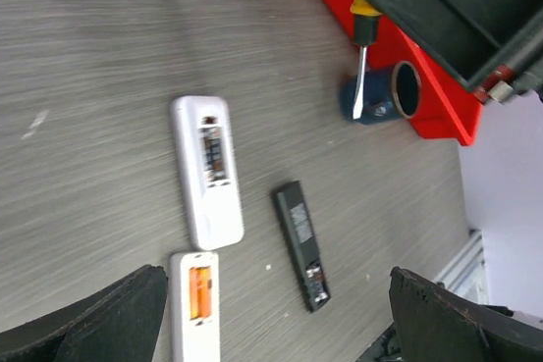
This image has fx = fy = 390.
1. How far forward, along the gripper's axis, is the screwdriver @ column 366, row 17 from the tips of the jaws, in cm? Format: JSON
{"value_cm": 13.7}
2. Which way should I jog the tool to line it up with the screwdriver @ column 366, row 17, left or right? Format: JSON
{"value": "right"}
